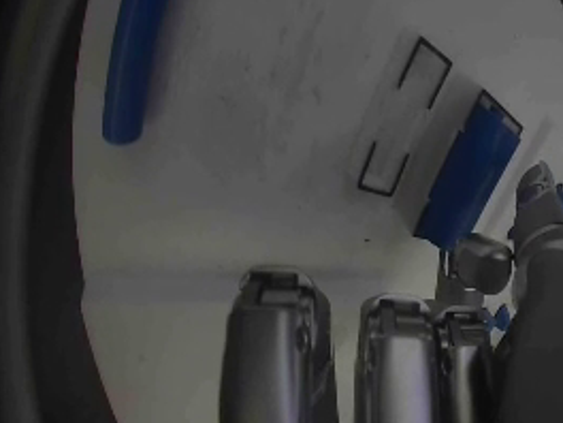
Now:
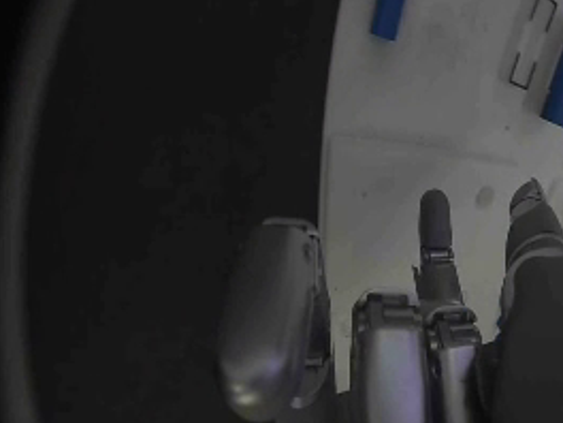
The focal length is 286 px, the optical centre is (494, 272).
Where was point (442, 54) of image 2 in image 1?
[241, 143]
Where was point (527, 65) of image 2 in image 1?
[394, 158]
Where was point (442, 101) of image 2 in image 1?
[248, 216]
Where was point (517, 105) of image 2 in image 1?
[378, 214]
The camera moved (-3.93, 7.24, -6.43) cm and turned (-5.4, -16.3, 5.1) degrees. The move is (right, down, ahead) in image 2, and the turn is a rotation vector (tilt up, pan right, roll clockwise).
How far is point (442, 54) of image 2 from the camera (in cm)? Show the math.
Same point in image 1: (241, 143)
Lens distortion: too large to triangulate
Estimated depth ≈ 16.1 cm
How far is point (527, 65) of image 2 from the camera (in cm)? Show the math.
Same point in image 1: (394, 158)
Lens distortion: too large to triangulate
Estimated depth ≈ 18.9 cm
